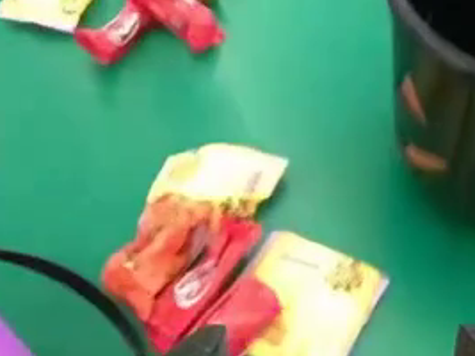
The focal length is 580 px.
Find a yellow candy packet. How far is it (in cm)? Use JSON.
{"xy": [225, 173], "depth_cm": 37.2}
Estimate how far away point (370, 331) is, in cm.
32.8
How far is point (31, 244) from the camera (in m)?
0.376
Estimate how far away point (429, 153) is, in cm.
31.0
